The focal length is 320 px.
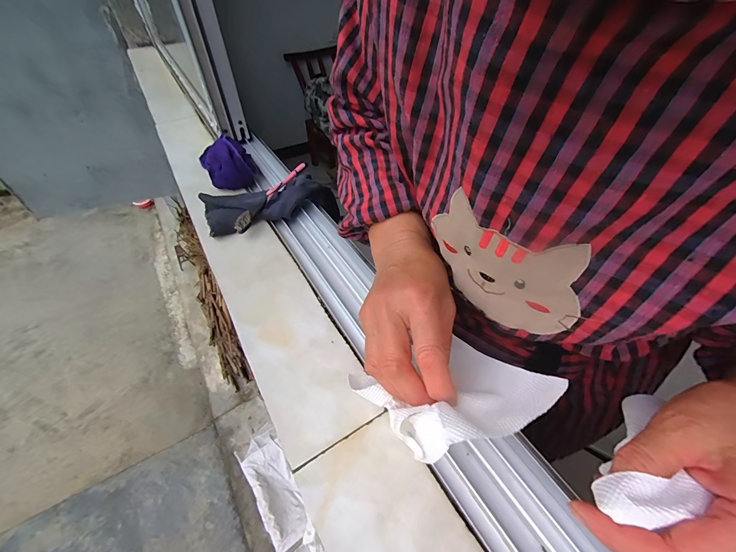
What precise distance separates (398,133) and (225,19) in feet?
1.640

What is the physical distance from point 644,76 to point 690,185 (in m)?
0.053

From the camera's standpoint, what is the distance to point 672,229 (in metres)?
0.159

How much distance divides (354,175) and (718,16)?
10.55 inches

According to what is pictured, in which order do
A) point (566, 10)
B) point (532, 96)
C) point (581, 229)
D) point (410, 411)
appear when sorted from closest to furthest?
point (566, 10) → point (532, 96) → point (581, 229) → point (410, 411)

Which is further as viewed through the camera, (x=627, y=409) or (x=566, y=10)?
(x=627, y=409)

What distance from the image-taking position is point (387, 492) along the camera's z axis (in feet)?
0.785

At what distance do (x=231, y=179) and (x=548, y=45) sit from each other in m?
0.487

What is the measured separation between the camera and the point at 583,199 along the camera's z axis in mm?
161

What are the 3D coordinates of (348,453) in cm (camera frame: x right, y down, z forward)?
(-1.6, 14.4, 25.7)

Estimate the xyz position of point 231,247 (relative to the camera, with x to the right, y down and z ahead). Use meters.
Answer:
(-0.183, -0.038, 0.426)

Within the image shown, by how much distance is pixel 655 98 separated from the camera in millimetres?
133

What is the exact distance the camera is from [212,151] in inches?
21.35

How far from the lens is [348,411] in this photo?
277 mm

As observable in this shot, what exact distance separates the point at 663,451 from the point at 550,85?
19.5 cm

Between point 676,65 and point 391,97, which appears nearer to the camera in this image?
point 676,65

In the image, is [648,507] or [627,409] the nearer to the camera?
[648,507]

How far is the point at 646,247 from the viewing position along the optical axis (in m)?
0.169

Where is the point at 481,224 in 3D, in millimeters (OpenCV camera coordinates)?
(72, -33, 202)

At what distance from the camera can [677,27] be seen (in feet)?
0.371

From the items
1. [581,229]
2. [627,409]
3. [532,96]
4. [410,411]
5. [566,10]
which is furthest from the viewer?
[627,409]

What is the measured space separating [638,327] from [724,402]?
0.179ft

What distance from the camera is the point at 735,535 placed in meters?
0.137
